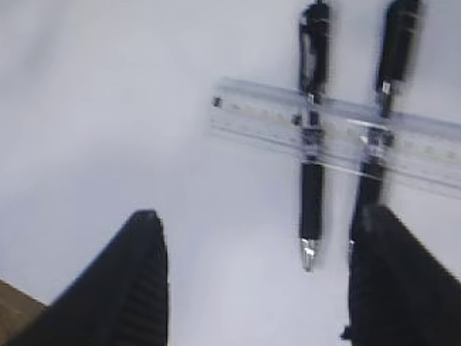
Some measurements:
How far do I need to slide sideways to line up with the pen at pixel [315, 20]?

37 mm to the right.

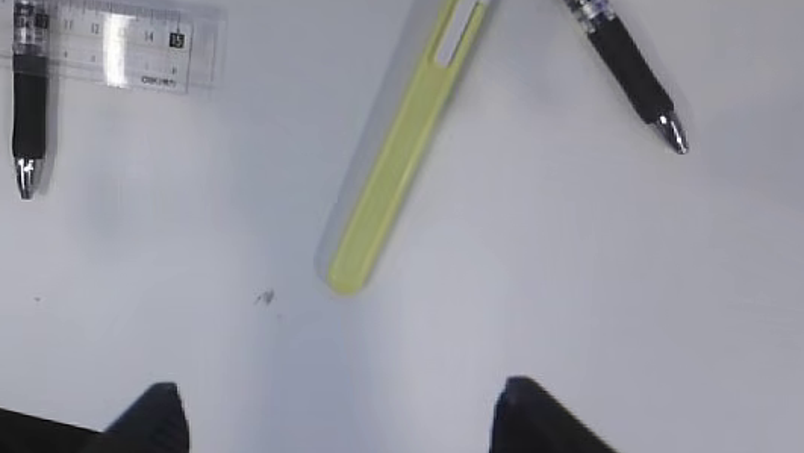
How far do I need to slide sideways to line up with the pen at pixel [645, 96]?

112 mm to the right.

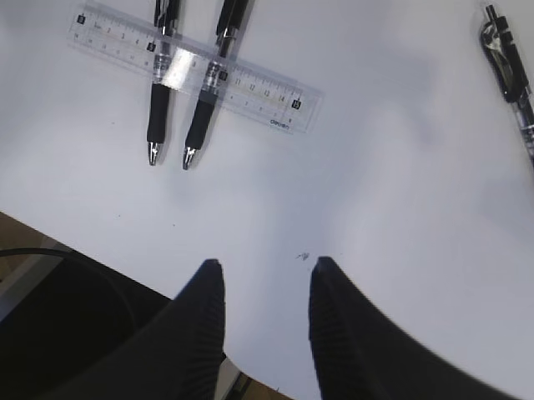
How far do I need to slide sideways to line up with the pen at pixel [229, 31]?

19 mm to the left.

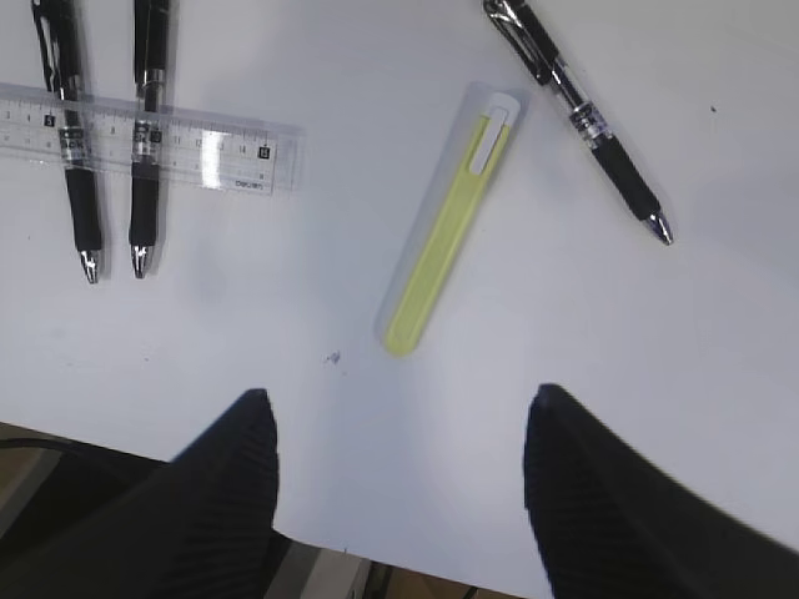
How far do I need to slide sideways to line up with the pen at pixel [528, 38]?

61 mm to the right.

